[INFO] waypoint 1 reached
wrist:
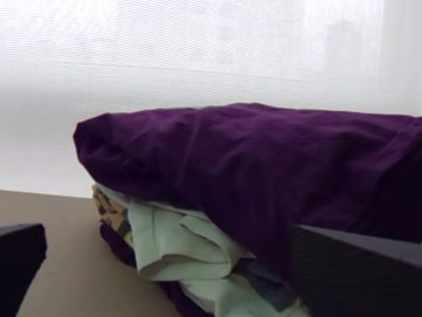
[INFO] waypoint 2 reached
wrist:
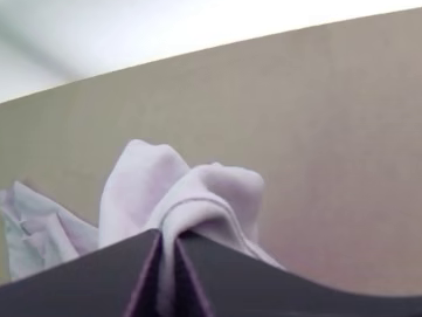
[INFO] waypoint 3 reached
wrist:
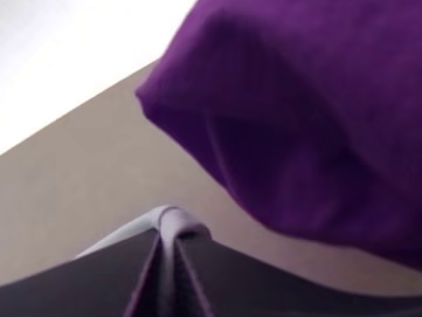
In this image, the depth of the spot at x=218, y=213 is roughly 22.3 cm.
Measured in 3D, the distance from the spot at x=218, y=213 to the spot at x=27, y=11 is 23.2 cm.
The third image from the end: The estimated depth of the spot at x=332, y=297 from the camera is 8.6 cm.
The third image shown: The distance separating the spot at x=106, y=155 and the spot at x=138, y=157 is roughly 2.6 cm.
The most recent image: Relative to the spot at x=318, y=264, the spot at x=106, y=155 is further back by 7.1 cm.
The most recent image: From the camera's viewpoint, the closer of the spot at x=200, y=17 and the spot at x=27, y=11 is the spot at x=200, y=17.
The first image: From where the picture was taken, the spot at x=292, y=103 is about 67.2 cm away.
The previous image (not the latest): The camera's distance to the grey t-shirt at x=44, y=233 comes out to 45.9 cm.
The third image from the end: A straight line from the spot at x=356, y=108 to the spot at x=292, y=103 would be 12.7 cm long.
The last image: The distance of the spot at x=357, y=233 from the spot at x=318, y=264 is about 11.3 cm.
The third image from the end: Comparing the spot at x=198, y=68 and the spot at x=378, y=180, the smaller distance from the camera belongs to the spot at x=378, y=180.
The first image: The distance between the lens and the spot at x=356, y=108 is 69.5 cm.
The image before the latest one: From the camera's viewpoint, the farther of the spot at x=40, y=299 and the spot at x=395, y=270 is the spot at x=395, y=270.
